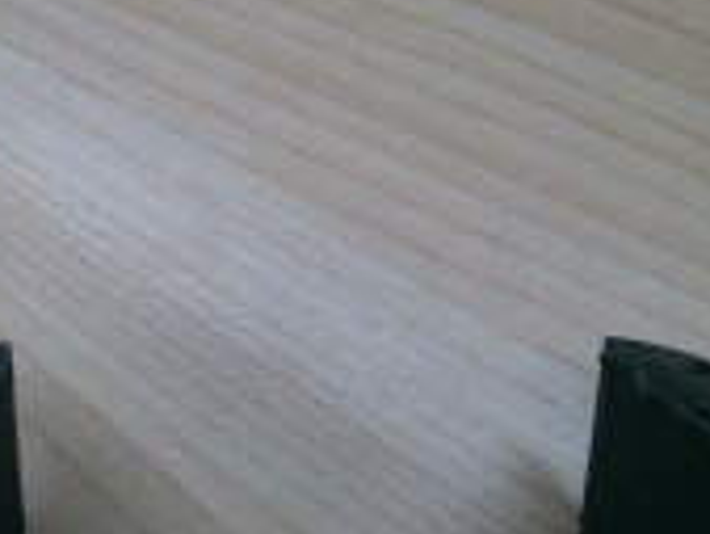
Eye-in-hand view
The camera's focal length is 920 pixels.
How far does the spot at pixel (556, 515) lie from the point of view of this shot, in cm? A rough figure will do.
Its depth is about 11 centimeters.
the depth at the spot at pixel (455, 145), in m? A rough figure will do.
About 0.14 meters.
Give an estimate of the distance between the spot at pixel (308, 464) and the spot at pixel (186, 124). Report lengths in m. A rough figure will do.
They're about 0.06 meters apart.
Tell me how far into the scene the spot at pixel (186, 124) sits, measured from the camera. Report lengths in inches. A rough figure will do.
I'd say 5 inches.
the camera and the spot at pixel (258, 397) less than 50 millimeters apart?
No.
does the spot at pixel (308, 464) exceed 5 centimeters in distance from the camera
Yes.
